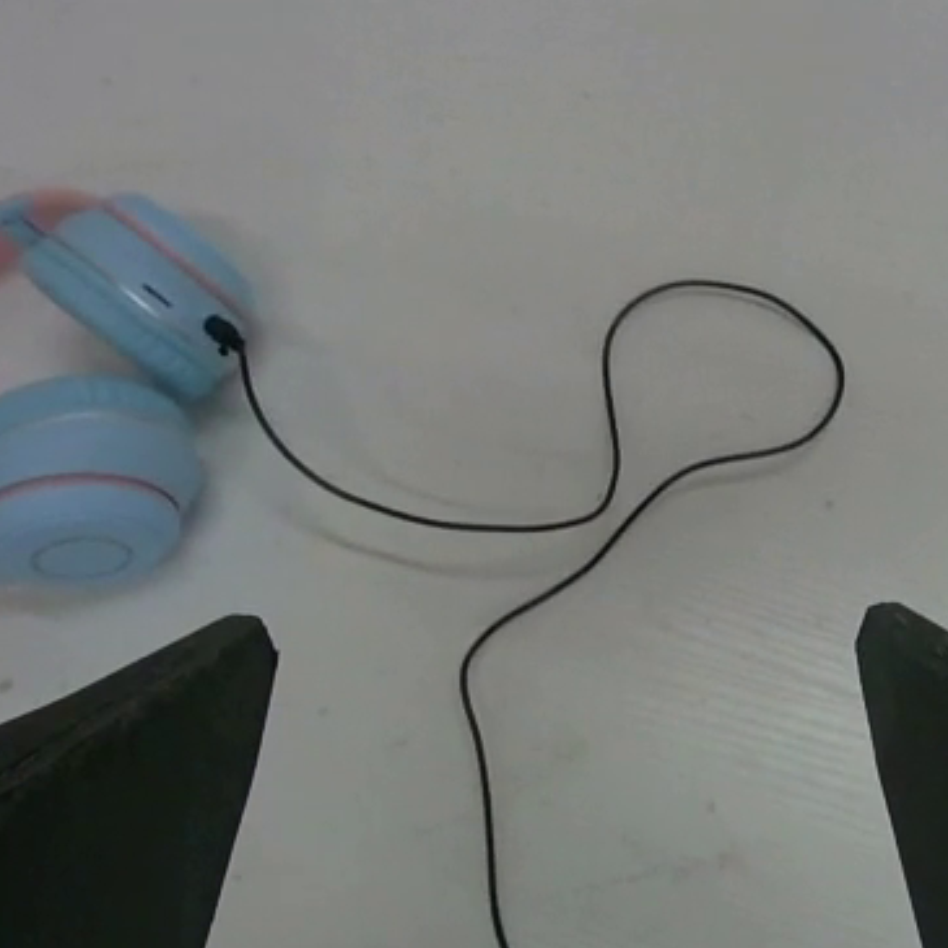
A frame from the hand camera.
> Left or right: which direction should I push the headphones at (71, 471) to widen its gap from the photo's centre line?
left
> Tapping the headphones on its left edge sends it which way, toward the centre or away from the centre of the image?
toward the centre
